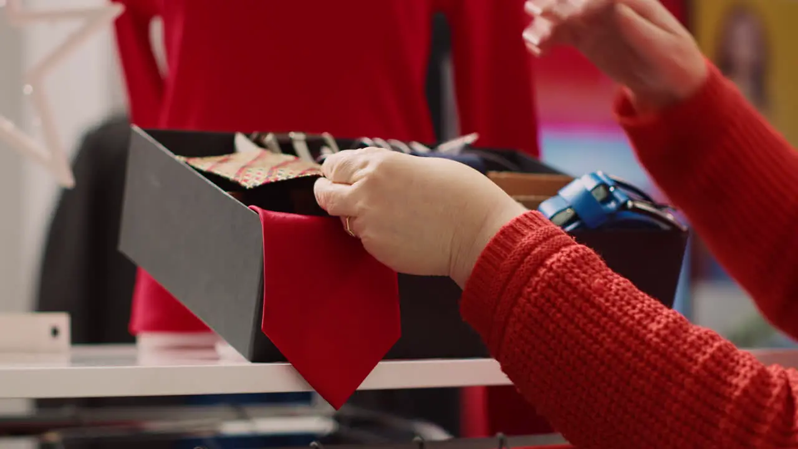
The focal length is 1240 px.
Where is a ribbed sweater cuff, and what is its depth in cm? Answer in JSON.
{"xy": [495, 273], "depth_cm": 75.1}
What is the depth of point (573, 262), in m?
0.748
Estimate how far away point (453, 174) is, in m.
0.769
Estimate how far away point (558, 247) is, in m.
0.751
